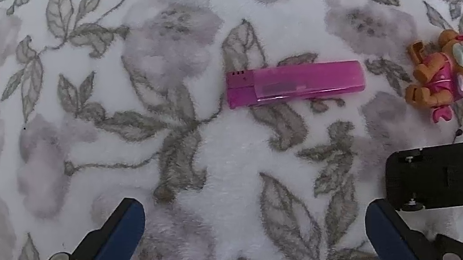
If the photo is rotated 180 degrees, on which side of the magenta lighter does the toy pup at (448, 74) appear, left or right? left
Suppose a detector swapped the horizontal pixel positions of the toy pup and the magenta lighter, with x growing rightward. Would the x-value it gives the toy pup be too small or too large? too small
